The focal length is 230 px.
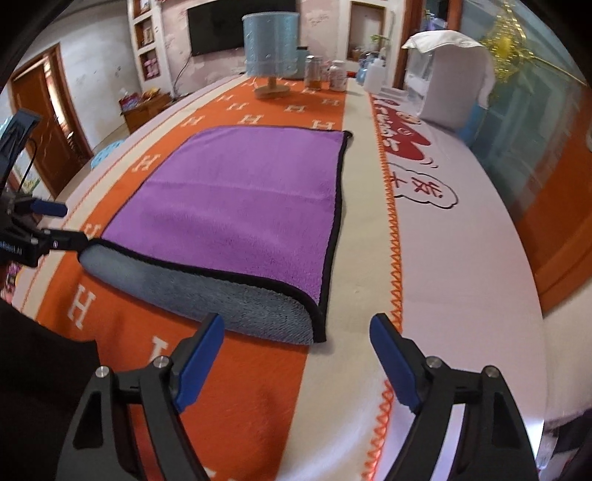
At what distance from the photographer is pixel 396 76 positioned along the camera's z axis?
1094 mm

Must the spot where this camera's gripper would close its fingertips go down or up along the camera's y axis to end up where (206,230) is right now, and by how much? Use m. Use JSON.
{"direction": "up", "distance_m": 0.061}

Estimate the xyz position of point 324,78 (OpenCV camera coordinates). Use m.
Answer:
(0.082, -0.525, 0.521)

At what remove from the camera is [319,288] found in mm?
187

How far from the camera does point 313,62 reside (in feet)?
1.538

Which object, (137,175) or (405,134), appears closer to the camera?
(137,175)

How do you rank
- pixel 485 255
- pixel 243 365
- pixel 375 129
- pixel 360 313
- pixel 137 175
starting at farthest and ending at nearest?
pixel 375 129, pixel 137 175, pixel 485 255, pixel 360 313, pixel 243 365

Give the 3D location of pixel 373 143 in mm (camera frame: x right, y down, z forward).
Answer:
(134, -193, 344)

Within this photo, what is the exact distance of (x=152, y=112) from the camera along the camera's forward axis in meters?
1.654

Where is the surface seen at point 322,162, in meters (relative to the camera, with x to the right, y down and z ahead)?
(0.035, -0.127, 0.292)

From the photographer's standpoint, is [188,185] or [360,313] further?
[188,185]

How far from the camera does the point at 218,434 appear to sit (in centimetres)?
12.0

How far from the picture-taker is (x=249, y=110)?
43.3 cm

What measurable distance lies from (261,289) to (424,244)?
18.0 cm

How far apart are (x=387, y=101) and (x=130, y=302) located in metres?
0.764

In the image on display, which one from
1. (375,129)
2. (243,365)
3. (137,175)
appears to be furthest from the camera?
(375,129)

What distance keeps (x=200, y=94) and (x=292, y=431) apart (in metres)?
0.860

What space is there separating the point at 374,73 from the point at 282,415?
836mm

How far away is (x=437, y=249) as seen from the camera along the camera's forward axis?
0.219 m

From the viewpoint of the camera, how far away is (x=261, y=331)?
0.523 feet

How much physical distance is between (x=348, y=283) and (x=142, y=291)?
0.622ft

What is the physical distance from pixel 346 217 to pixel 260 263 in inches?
4.21

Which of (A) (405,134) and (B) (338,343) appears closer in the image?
(B) (338,343)

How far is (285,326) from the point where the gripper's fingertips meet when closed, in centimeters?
3.4

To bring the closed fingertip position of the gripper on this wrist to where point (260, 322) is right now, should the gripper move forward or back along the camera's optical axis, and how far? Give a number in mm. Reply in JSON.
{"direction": "forward", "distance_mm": 31}

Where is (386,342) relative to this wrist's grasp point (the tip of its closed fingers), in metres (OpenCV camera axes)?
(0.039, 0.003, -0.038)

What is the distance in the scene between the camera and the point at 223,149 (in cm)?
31.7
